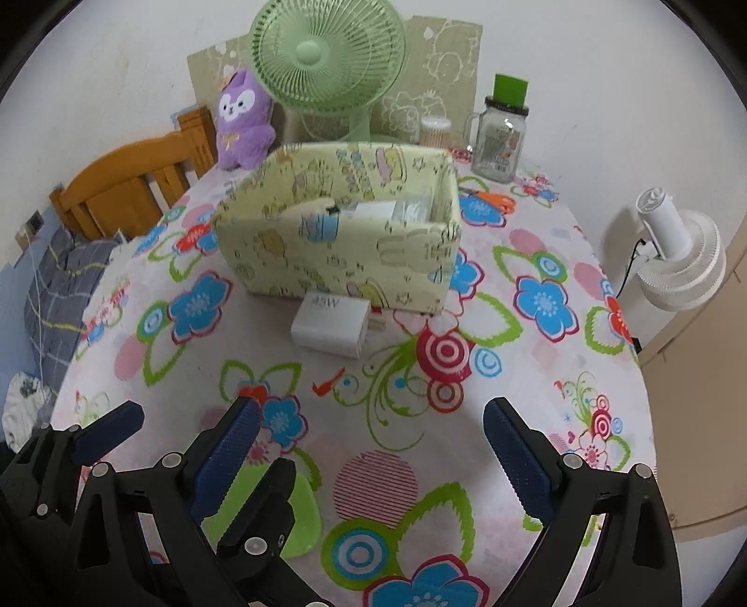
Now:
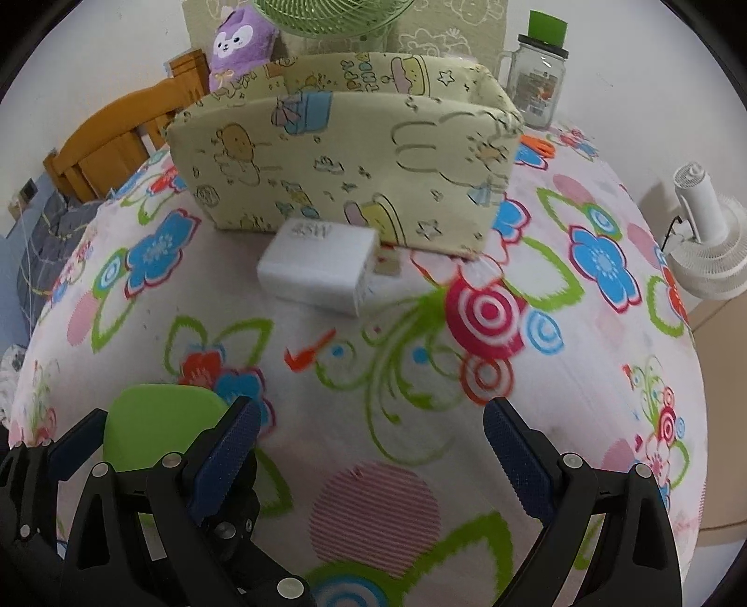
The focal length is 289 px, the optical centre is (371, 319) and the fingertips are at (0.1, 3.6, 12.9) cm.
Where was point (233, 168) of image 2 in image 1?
[268, 256]
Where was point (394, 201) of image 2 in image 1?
[380, 282]
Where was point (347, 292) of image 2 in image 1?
[352, 344]
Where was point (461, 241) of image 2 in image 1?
[426, 304]
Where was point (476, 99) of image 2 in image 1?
[440, 188]
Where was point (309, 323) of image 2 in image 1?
[327, 364]
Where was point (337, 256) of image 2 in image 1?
[344, 320]
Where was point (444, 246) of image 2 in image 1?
[415, 308]
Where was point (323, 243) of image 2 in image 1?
[334, 311]
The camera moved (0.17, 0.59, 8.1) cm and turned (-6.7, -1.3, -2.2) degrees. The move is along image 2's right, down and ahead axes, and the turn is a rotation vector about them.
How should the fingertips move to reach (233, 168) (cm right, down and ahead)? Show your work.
Match in image 1: (268, 256)
Lens distortion: too large to triangulate
Estimated depth ~ 13.2 cm
Right of the camera ~ -7.8 cm
Down from the camera ~ -8.5 cm
From the fingertips = (right, down, depth) - fingertips = (-7.8, -8.5, 13.2) - (0.1, 3.6, 12.9) = (-7.9, -12.1, 0.3) cm
Would the fingertips close on that exact spot? no
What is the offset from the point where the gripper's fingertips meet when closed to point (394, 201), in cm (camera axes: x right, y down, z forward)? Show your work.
Match in image 1: (380, 282)
Lens distortion: too large to triangulate
Estimated depth ~ 13.7 cm
Right of the camera ~ 1.2 cm
Down from the camera ~ -6.0 cm
From the fingertips = (right, down, depth) - fingertips = (1.2, -6.0, 13.7) - (0.1, 3.6, 12.9) = (1.1, -9.6, 0.8) cm
Would the fingertips close on that exact spot? no
